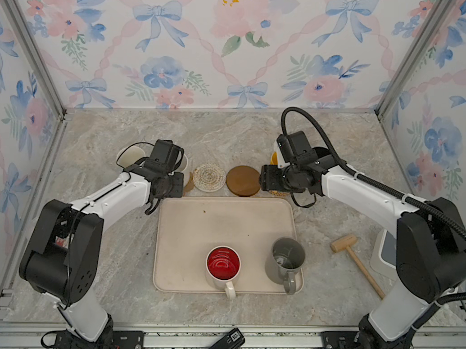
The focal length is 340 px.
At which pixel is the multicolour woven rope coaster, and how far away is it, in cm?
(208, 178), 103.7 cm
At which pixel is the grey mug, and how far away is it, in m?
(285, 256), 0.874 m
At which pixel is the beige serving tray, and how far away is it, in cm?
(251, 225), 95.9 cm
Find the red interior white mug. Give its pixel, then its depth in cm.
(223, 262), 86.3 cm
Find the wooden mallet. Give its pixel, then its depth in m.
(346, 242), 0.901 m
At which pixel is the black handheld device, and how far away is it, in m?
(231, 341), 0.733 m
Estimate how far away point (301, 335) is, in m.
0.788
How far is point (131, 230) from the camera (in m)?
0.941
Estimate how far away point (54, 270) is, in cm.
47.3
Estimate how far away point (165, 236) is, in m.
0.923
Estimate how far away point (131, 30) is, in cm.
101.9
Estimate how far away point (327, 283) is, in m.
0.853
